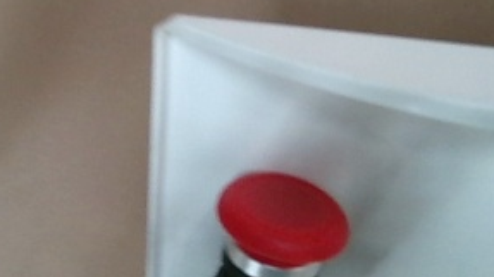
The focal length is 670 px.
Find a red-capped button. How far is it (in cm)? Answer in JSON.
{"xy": [279, 215], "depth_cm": 19.7}
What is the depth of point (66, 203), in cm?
40.6
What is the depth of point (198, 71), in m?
0.201
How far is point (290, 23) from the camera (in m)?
0.338
